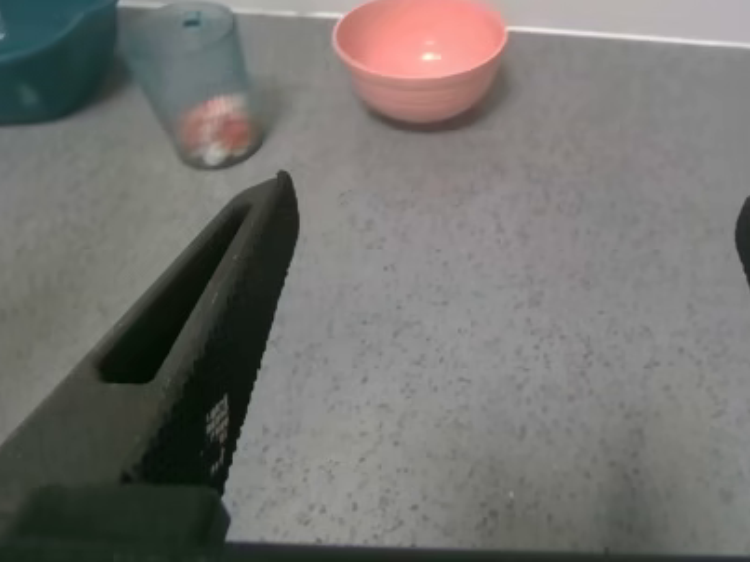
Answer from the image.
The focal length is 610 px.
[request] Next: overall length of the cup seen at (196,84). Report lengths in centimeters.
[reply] 13.6 cm
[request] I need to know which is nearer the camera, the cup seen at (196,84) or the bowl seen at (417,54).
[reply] The cup
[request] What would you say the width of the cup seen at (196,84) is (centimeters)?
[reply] 7.2 cm
